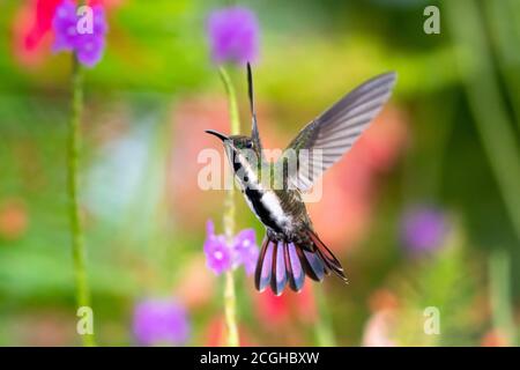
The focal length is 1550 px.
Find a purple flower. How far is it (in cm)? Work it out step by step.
Pixel: (234, 35)
Edges: (227, 8), (239, 63)
Span in pixels = √((239 - 227)² + (63 - 8)²) = 56 px
Real span ≈ 3.1 cm
Depth = focal length · real span / span in pixels = 1550 · 3.1 / 56 = 85.8 cm
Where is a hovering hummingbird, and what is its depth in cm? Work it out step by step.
Pixel: (287, 200)
Edges: (259, 290), (379, 75)
Span in pixels = √((379 - 259)² + (290 - 75)²) = 246 px
Real span ≈ 11.0 cm
Depth = focal length · real span / span in pixels = 1550 · 11.0 / 246 = 69.3 cm
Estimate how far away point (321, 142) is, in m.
0.74
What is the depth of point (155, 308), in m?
1.12
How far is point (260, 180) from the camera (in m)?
0.67
